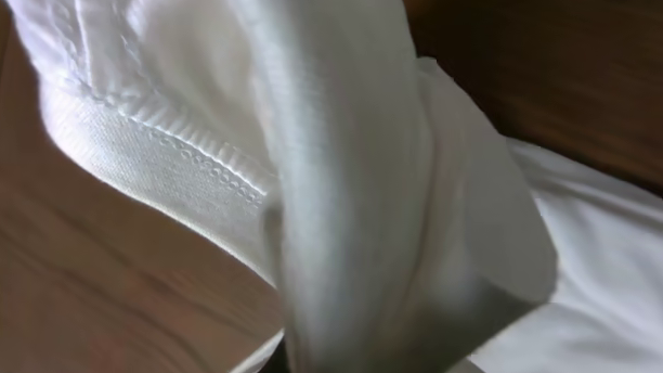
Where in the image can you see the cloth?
[343,185]

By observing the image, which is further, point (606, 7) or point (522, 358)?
point (522, 358)

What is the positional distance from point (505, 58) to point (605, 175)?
0.095m

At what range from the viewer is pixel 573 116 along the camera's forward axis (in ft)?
0.707

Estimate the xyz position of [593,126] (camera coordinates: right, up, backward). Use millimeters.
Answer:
(161, 37, -212)

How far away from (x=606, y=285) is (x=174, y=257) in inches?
13.55

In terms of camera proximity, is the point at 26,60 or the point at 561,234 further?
the point at 26,60

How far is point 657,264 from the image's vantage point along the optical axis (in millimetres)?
205

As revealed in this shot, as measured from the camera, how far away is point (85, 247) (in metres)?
0.384

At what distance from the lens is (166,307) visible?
347 millimetres

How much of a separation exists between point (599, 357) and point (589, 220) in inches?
3.43

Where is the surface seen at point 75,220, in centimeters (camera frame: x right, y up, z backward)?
(-28.2, -3.8, -38.7)

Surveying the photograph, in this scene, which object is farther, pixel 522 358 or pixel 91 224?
pixel 91 224

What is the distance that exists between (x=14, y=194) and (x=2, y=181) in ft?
0.090

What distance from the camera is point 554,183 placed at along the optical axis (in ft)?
0.727

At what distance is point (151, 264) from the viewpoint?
13.78 inches

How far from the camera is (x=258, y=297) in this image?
0.307 m

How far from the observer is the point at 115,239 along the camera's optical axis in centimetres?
36.6
